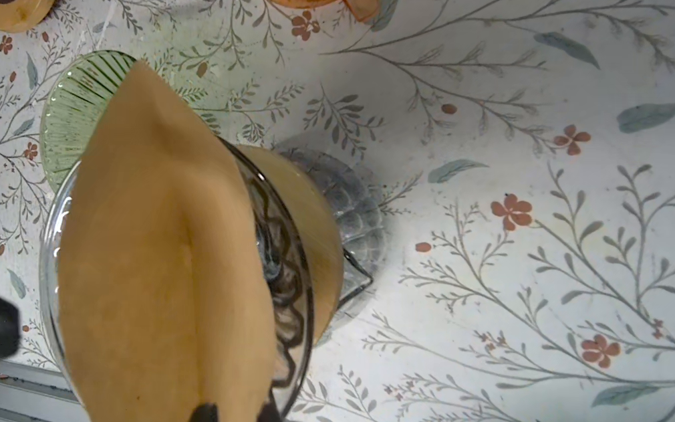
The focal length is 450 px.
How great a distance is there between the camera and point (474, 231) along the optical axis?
28.7cm

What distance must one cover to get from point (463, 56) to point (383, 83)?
4.6cm

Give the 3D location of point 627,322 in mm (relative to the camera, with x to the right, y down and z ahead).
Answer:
(144, 52, 277)

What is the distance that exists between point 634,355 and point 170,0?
0.348m

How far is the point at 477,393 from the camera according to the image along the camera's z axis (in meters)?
0.294

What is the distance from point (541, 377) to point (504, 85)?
0.153 metres

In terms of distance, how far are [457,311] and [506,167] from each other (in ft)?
0.273

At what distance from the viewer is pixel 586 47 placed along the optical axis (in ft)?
0.883

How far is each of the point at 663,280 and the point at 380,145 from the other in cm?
15.2

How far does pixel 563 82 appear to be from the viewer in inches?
10.73

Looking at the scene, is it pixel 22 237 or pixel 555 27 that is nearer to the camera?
pixel 555 27

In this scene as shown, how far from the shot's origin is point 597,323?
0.280 meters

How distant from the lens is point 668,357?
0.275 m

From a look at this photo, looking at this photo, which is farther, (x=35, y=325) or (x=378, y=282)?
(x=35, y=325)

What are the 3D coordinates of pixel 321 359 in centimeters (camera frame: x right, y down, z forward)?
(-1.4, 9.1, 31.0)

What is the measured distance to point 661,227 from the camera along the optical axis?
0.271 m

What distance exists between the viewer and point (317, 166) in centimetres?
29.9

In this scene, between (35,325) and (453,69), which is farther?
(35,325)

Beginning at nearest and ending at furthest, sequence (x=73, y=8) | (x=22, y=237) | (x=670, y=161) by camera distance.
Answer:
(x=670, y=161)
(x=73, y=8)
(x=22, y=237)

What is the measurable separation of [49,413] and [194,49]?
0.316 metres

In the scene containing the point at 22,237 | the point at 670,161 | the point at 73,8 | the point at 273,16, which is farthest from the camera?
the point at 22,237

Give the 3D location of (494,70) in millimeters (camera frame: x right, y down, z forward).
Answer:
(86, -76, 278)

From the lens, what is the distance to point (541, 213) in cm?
28.0
